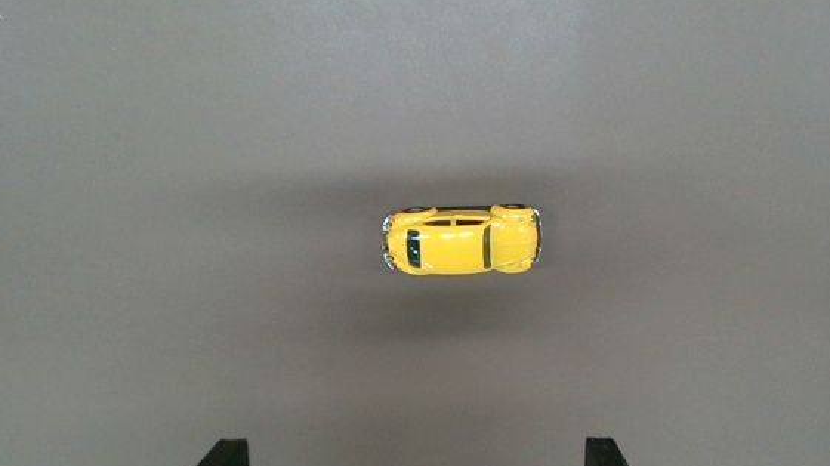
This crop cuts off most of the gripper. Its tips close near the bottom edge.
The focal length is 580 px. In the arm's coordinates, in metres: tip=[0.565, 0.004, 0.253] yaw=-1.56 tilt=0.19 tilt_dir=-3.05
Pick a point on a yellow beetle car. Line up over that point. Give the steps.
Yellow beetle car: at (460, 238)
Going straight down, the gripper lands at: (432, 232)
Error right in the picture ≈ 0.019 m
Error up in the picture ≈ -0.004 m
Picture right, in the arm's axes = (cos(yaw), sin(yaw)) = (cos(-1.56), sin(-1.56)) = (0.011, -1.000)
Picture up, in the arm's axes = (-sin(yaw), cos(yaw)) = (1.000, 0.011)
Move = error right * picture right + error up * picture up = 0.019 * (0.011, -1.000) + (-0.004) * (1.000, 0.011) = (-0.004, -0.019) m
Target = tip + move = (0.565, 0.004) + (-0.004, -0.019) = (0.561, -0.015) m
Length of the move = sqrt((-0.004)^2 + (-0.019)^2) = 0.019 m
Lined up before moving (within 0.02 m)? 0.019 < 0.02, so yes
